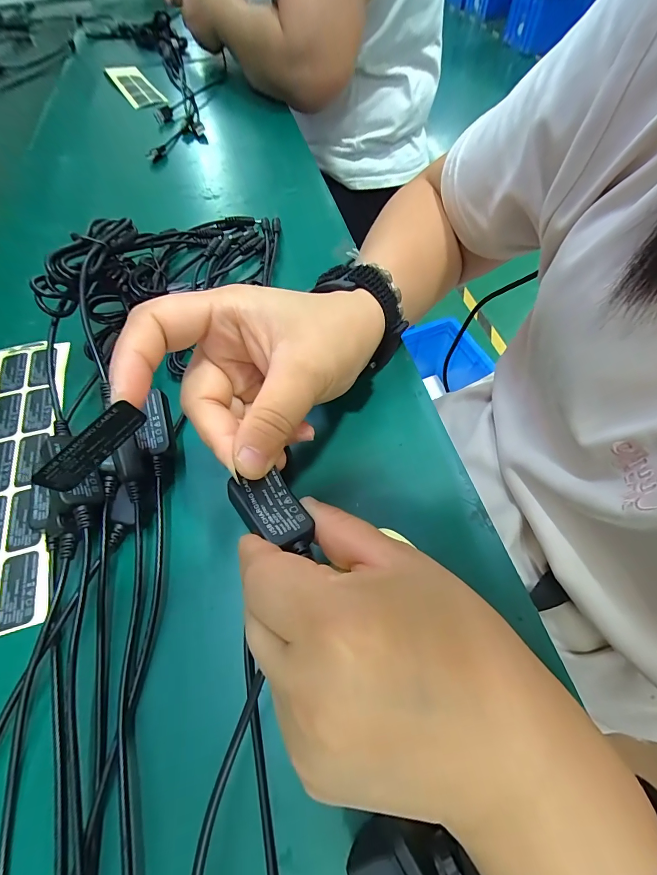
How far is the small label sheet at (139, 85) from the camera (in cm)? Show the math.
Endpoints: (104, 69), (168, 104)
Real size ≈ 12.0 cm
Size in pixels = sqrt((168 - 104)^2 + (104 - 69)^2) = 73 px
Focal length ≈ 370 px
Distance = focal length * real size / size in pixels = 370 * 12.0 / 73 = 60.8 cm
